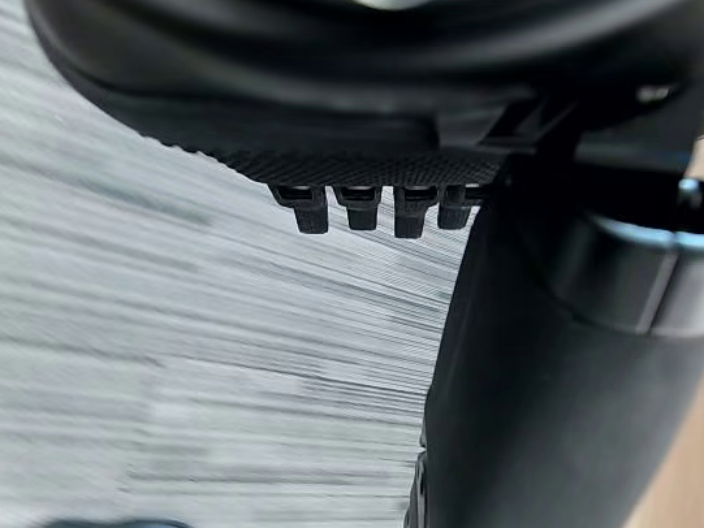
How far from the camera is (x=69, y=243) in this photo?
512 millimetres

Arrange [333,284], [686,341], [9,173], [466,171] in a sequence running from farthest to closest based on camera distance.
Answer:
[333,284], [9,173], [466,171], [686,341]

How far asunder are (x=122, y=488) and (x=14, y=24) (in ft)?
1.942

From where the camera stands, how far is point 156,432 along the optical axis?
0.513 metres

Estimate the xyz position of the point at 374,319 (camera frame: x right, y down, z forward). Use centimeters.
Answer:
(4.0, 9.8, 68.0)

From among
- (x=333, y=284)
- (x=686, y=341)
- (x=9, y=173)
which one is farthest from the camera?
(x=333, y=284)

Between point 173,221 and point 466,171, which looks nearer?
point 466,171

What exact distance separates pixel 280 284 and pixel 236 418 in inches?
8.12

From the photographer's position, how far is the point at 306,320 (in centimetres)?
62.6

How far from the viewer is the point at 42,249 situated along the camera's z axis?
49.9cm

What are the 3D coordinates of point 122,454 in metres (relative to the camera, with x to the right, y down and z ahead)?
(-0.286, 0.240, 0.494)

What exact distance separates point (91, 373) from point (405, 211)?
52.4 centimetres

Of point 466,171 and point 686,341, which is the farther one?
point 466,171

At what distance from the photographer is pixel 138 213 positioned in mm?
549

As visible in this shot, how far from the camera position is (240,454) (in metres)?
0.552

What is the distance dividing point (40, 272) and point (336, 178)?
0.556 metres

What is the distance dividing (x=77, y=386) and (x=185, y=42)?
22.44 inches

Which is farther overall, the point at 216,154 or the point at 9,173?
the point at 9,173

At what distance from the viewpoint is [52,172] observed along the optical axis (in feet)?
1.699

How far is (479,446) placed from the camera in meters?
0.054

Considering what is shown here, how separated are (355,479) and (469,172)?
2.192ft

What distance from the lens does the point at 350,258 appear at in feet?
2.229

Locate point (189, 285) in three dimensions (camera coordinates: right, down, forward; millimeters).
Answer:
(-225, 31, 561)
